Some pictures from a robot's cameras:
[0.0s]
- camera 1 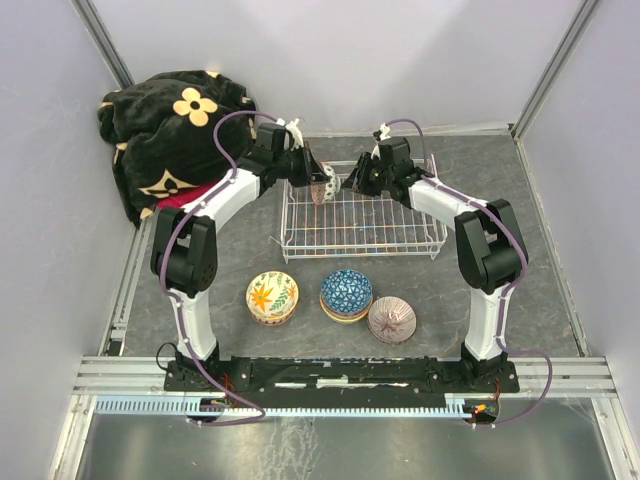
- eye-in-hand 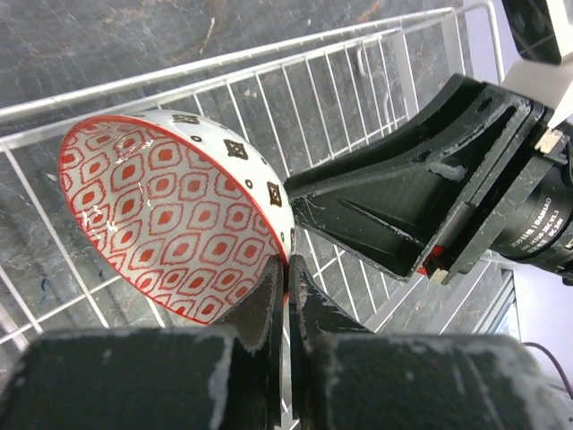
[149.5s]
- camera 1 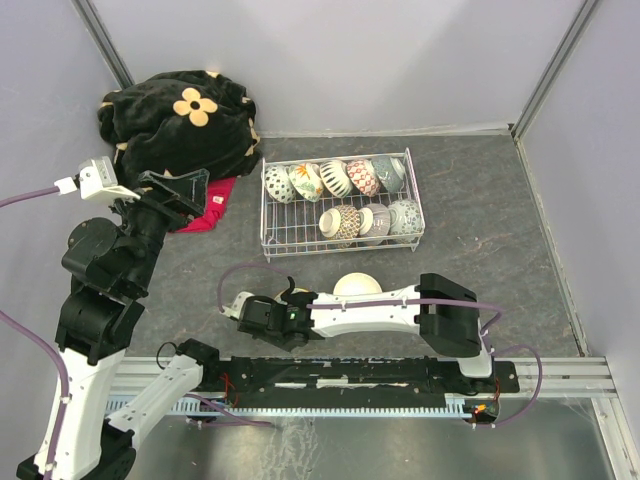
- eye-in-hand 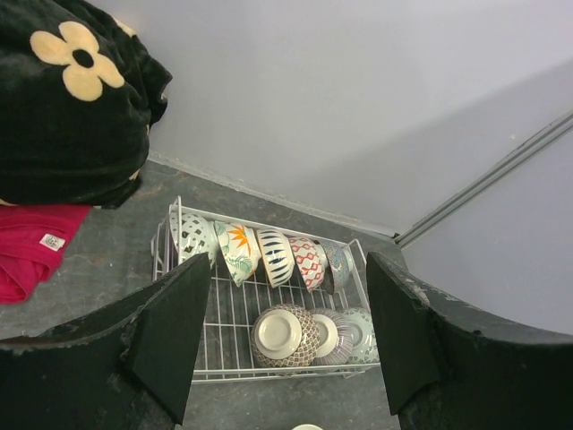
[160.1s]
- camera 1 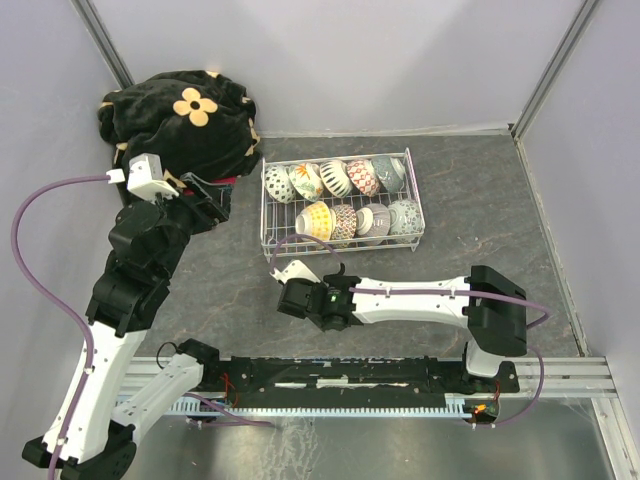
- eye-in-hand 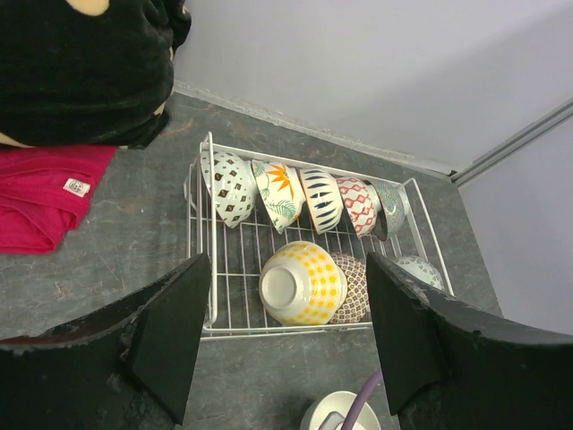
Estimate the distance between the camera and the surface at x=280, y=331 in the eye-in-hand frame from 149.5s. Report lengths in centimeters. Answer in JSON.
{"value_cm": 52.6}

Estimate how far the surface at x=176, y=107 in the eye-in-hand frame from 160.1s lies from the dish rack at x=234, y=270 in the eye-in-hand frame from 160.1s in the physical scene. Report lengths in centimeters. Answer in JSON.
{"value_cm": 32.0}

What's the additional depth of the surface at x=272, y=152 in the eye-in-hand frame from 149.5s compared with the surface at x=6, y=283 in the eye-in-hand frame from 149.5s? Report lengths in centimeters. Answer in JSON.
{"value_cm": 33.2}

